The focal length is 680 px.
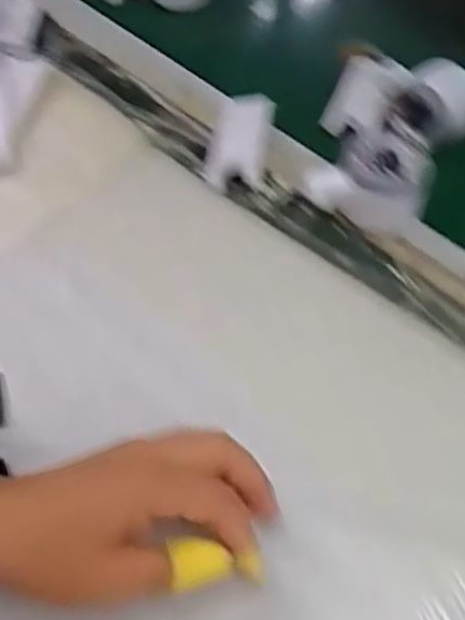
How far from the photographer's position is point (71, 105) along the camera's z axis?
0.560 meters

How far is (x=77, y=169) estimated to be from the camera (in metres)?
0.515

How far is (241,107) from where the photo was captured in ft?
1.812

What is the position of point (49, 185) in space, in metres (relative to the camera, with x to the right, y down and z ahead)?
(-0.139, -0.096, 0.507)

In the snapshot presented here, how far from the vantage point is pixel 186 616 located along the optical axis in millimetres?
389

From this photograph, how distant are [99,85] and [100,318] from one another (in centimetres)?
23.4

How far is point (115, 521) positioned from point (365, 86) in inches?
15.05

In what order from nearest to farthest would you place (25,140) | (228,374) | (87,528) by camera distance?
(87,528) → (228,374) → (25,140)

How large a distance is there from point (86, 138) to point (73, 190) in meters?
0.056

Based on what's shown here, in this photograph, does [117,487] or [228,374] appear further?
[228,374]

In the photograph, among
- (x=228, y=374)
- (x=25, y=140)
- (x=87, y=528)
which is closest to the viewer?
(x=87, y=528)

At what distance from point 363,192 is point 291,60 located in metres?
0.649

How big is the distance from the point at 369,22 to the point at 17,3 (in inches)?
21.18

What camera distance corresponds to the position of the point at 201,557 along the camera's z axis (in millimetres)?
350

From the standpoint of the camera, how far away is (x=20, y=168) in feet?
1.692

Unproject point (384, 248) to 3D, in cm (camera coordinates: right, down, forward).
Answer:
(10.8, -4.6, 48.4)

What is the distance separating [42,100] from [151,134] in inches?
4.00

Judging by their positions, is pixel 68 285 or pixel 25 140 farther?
pixel 25 140

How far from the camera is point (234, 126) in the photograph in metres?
0.542

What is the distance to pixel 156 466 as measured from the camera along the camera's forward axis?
1.130 ft

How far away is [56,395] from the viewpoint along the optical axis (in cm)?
45.9

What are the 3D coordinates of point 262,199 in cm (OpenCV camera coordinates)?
(2.3, -8.5, 50.9)

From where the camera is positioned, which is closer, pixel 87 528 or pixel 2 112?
pixel 87 528
